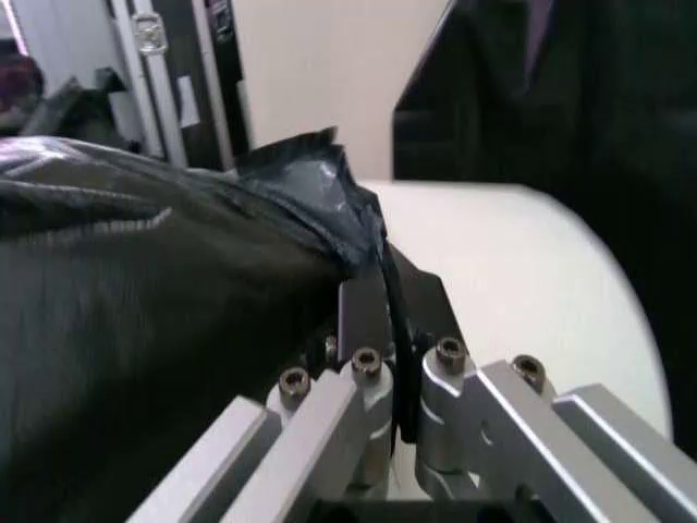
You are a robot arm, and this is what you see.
How far does the spot at pixel <136, 143> lie from the point of view of this shot?
1.029m

The spot at pixel <664, 89> is how far from the camera?
0.213m

What's the depth of the spot at pixel <160, 41> in this frame?
0.996m

I'd like to know which is nearer the camera: the spot at pixel <648, 302> or the spot at pixel <172, 39>.
the spot at pixel <648, 302>

How far away from the viewer does the spot at pixel <611, 244> sit?
0.253m

what is distance of the spot at pixel <183, 23> to the camera
1.017m

